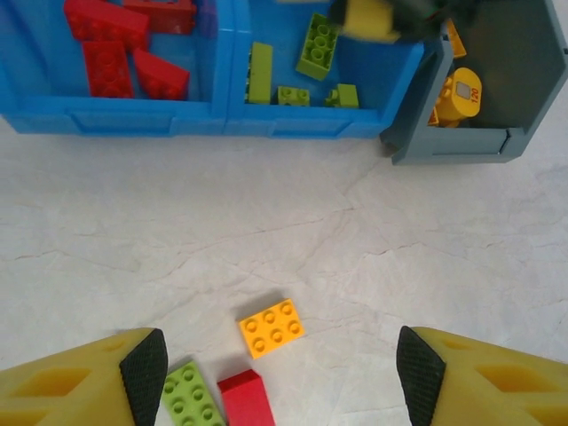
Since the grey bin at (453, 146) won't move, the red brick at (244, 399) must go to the right in the image to meet it.
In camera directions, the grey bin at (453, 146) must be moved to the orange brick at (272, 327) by 17.7 centimetres left, 15.9 centimetres down and 5.9 centimetres back.
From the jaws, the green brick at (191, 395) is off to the left as seen in the photo.
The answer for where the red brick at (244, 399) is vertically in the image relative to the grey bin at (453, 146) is down.
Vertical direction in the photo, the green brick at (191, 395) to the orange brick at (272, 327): up.
